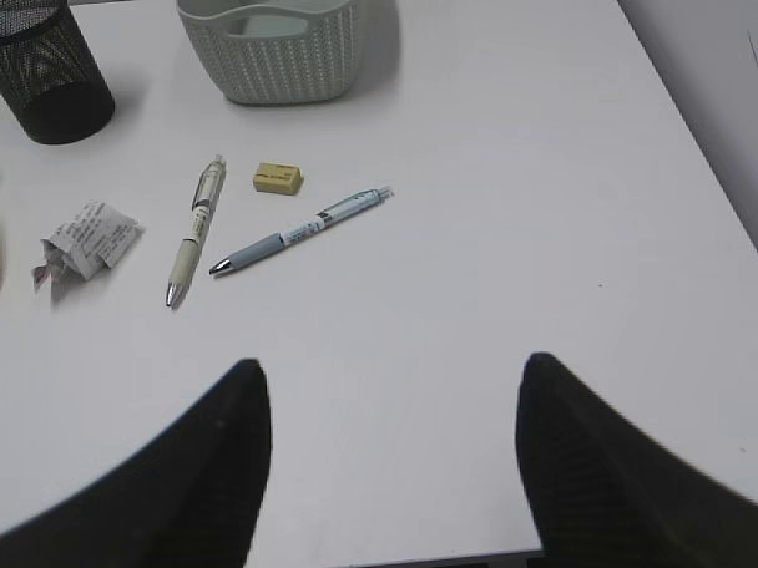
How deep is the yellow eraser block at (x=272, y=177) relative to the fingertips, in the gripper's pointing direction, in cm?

35.5

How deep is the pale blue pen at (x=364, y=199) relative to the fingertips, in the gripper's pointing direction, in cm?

33.4

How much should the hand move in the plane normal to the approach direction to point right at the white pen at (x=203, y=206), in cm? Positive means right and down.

-13.5, 6.8

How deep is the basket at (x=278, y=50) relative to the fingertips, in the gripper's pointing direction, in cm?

41.2

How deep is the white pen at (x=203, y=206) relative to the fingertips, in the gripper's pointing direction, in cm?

33.8

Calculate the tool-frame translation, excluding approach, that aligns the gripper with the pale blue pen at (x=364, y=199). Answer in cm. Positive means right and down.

-1.6, 6.2

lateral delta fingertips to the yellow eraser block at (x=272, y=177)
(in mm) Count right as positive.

-86

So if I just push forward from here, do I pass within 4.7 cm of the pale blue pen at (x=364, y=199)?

Nope.

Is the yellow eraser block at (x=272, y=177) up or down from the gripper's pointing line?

down

